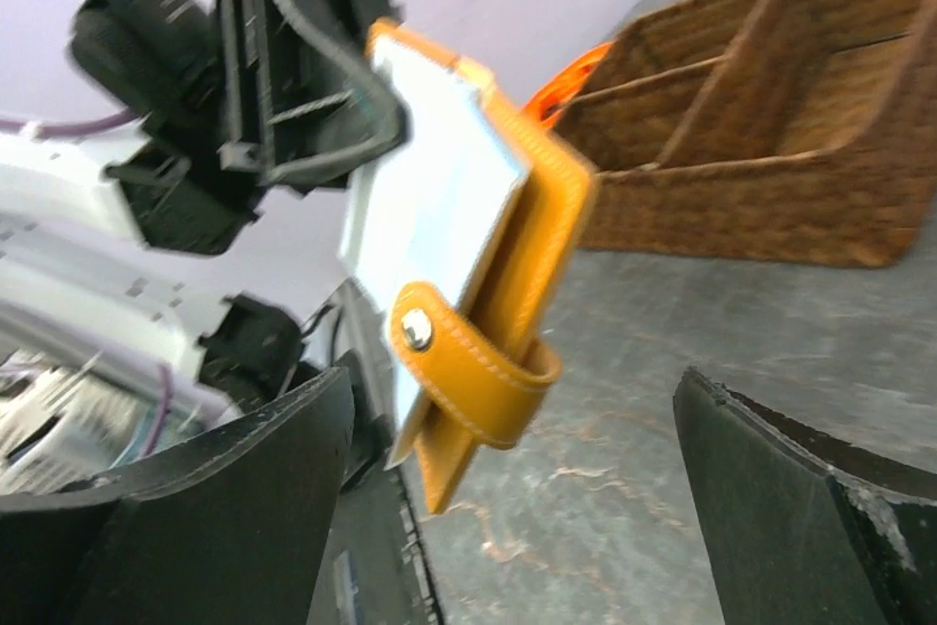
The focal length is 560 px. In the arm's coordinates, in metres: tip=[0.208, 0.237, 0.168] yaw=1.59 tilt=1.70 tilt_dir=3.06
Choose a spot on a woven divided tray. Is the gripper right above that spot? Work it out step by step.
Woven divided tray: pixel (768, 116)
Spot straight below the gripper: (513, 377)
Gap right in the image ≈ 0.110 m
Gap up in the image ≈ 0.261 m
Image right, in the arm's axes = (cos(yaw), sin(yaw)) = (cos(1.59), sin(1.59)) = (-0.019, 1.000)
Image up, in the arm's axes = (-sin(yaw), cos(yaw)) = (-1.000, -0.019)
Move = gap right × image right + gap up × image up = 0.110 × (-0.019, 1.000) + 0.261 × (-1.000, -0.019) = (-0.263, 0.105) m
Goal = tip + move = (0.208, 0.237) + (-0.263, 0.105) = (-0.055, 0.342) m
Distance to move = √((-0.263)² + 0.105²) = 0.283 m
Lined up (within 0.02 m)? 0.283 ≥ 0.02, so no
